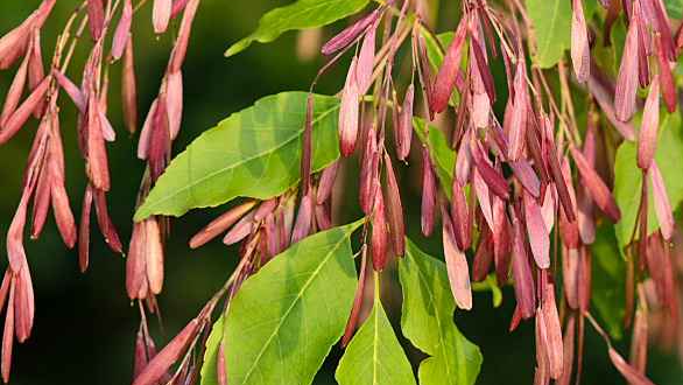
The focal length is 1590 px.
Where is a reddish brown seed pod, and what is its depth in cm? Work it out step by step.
Position in the image: (455, 264)
Edges: (442, 202), (465, 308)
Span in the image = sqrt((465 - 442)^2 + (308 - 202)^2) = 108 px
True span: about 2.7 cm
Depth = focal length * true span / span in the image = 1590 * 2.7 / 108 = 39.8 cm
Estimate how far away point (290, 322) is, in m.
0.401
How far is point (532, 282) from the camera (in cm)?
39.2
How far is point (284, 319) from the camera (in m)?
0.401
